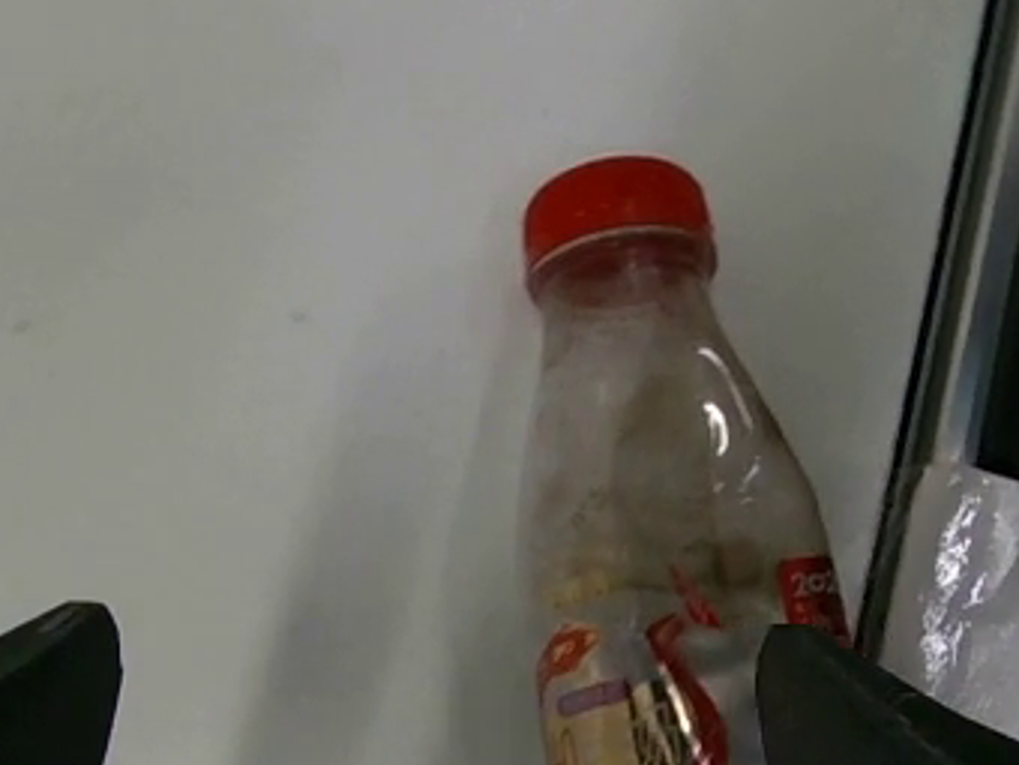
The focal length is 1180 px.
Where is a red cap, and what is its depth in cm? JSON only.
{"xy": [603, 196], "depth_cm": 23.5}
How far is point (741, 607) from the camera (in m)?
0.212
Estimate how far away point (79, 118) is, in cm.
27.6
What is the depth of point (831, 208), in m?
0.278
